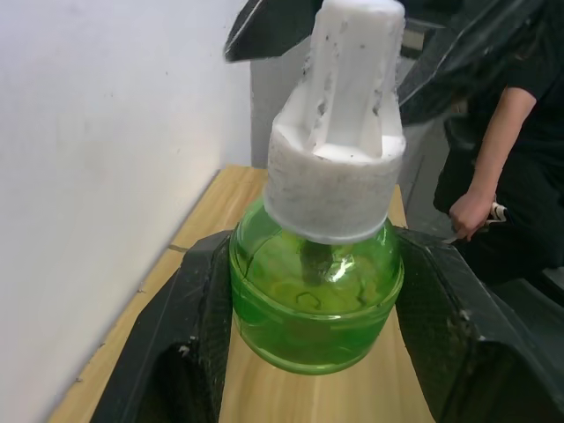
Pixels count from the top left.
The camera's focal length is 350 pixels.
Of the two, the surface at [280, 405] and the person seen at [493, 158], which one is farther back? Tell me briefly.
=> The person seen at [493, 158], by depth.
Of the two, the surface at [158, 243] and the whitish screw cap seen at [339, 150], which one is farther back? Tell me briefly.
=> The surface at [158, 243], by depth.
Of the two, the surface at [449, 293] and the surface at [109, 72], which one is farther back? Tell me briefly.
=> The surface at [109, 72], by depth.
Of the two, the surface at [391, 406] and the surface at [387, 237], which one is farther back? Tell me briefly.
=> The surface at [391, 406], by depth.
